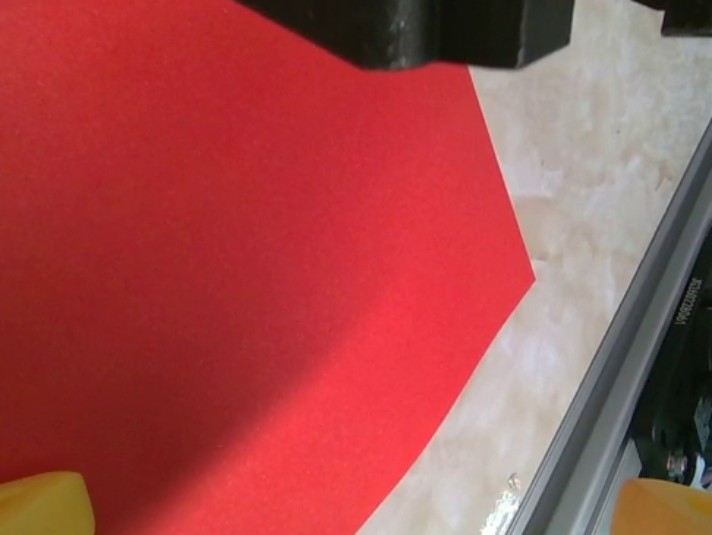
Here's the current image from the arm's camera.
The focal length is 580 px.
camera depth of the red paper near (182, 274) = 4.5 in
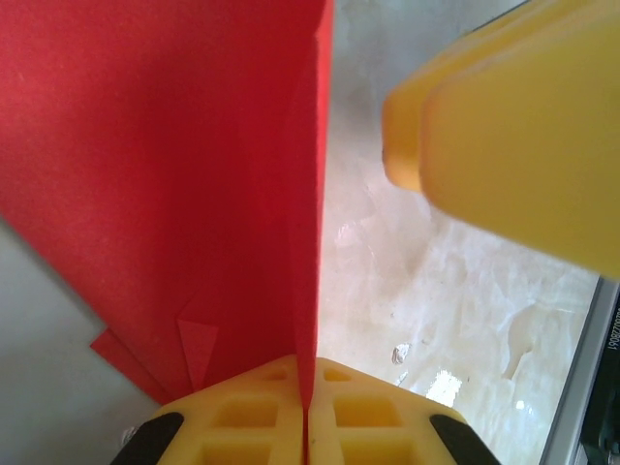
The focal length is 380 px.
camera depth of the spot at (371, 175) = 4.6 in
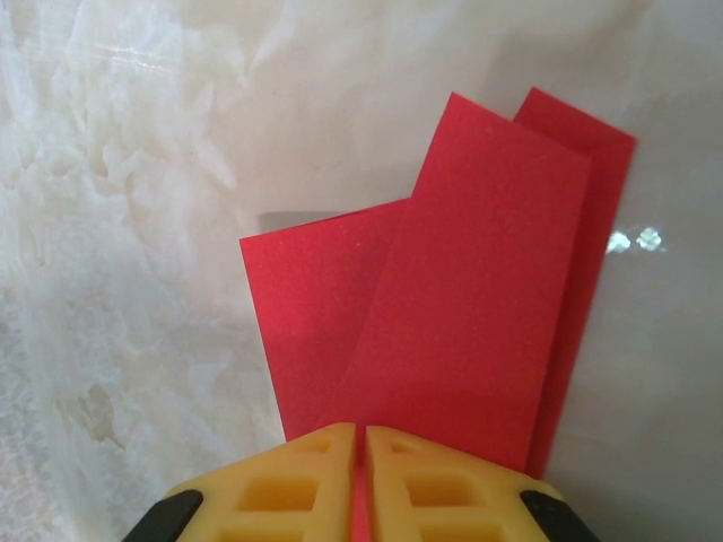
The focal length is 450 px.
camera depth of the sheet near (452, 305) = 3.0 in
